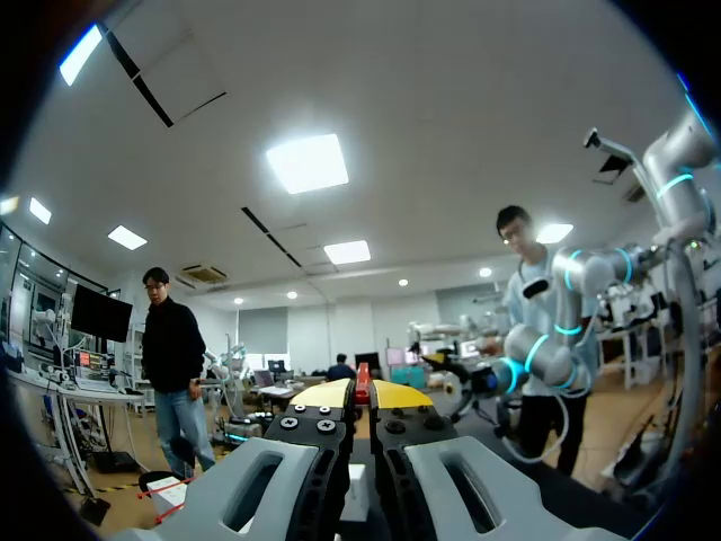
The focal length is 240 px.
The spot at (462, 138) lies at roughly 1665 millimeters from the camera.
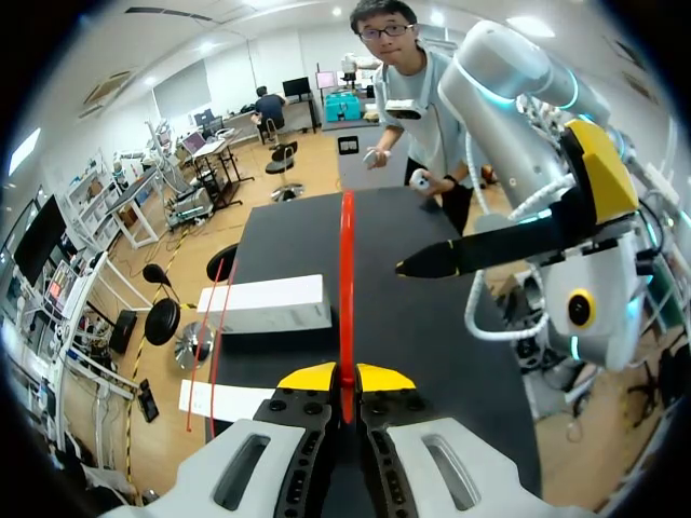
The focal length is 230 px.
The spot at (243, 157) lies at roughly 3493 millimeters from the camera.
